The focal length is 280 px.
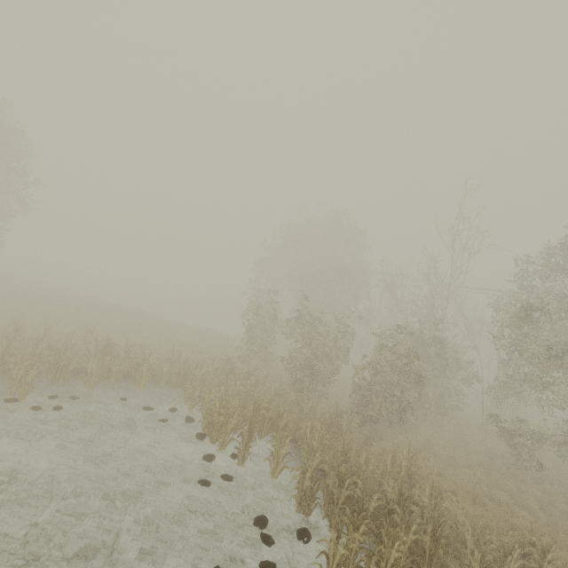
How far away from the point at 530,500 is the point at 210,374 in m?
15.1

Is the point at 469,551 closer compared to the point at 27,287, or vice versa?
the point at 469,551

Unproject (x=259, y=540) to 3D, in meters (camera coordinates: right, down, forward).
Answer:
(-0.65, 6.81, 7.53)

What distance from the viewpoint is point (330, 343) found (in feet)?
55.7

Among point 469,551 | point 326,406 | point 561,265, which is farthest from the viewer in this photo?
point 326,406

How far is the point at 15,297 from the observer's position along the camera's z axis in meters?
21.9

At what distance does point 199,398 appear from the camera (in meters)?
13.9

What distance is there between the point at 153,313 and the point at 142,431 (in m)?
25.1

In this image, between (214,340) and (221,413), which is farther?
(214,340)

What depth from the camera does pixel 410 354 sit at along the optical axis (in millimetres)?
14633

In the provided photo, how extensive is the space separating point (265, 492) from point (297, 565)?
239cm

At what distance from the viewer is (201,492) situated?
28.3 feet

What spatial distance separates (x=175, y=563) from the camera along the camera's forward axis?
6.43 m

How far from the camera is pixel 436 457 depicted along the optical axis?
13.5 m

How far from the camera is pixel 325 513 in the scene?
8.73m

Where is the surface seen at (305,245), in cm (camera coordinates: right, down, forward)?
(263, -467, 3434)

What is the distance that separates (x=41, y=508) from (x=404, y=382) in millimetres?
17464

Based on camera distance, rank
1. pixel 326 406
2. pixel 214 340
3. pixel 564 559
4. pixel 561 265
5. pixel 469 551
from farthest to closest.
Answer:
pixel 214 340 > pixel 326 406 > pixel 561 265 > pixel 564 559 > pixel 469 551

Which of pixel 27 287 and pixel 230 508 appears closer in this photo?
pixel 230 508

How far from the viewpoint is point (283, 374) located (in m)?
19.8

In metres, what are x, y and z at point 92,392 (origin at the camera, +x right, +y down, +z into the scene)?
(-8.29, 4.71, 12.30)

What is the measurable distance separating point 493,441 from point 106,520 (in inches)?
884

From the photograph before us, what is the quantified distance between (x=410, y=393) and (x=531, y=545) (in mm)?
7591
